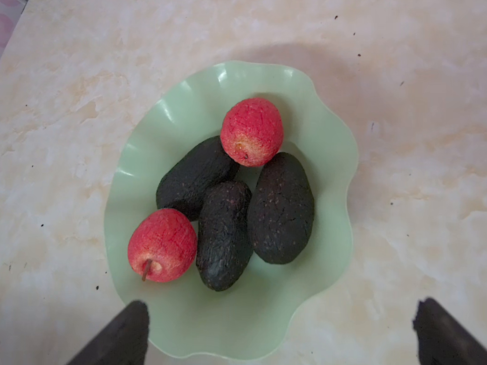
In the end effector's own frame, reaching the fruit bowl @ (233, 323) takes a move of 0.03 metres to the left, 0.13 metres down and 0.09 metres forward.
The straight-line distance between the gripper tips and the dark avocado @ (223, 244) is 0.17 metres.
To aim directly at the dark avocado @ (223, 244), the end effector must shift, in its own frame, down.
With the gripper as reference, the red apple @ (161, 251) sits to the left.
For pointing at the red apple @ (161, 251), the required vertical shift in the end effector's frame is down.
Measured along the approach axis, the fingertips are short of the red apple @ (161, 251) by 0.12 metres.
